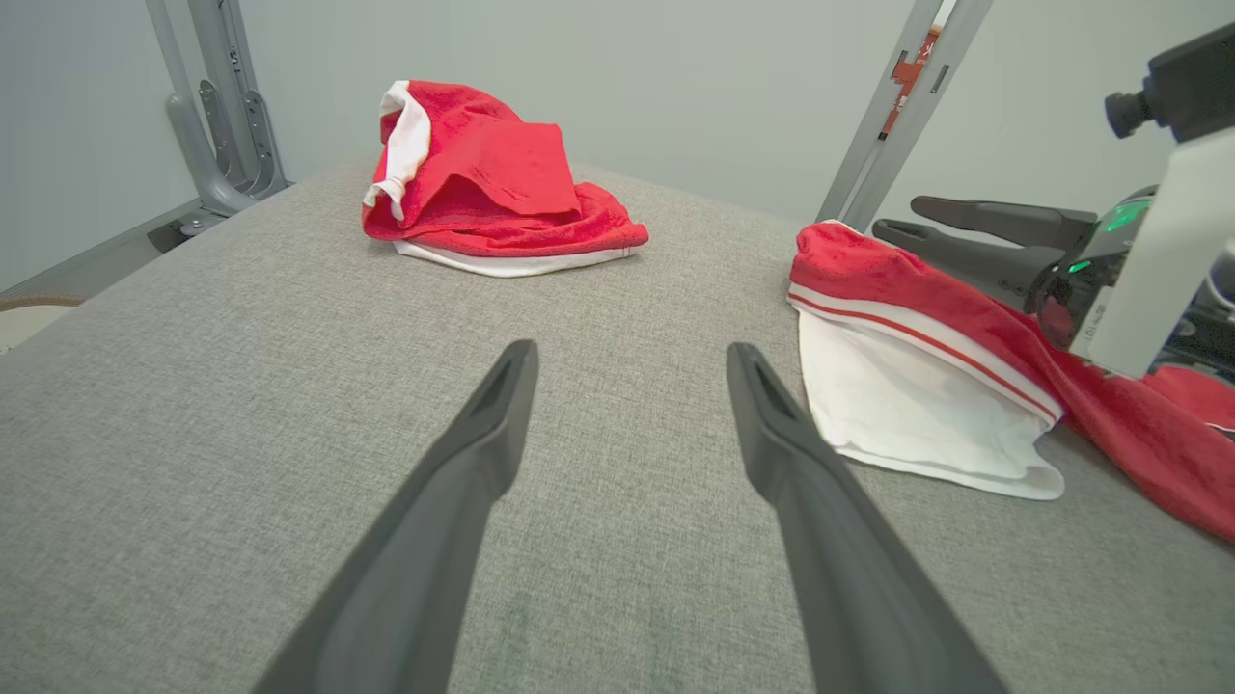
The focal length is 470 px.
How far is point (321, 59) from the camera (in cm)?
73.8
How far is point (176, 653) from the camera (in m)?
0.14
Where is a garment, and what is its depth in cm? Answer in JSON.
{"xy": [478, 205], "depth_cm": 28.9}
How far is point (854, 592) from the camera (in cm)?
5.8
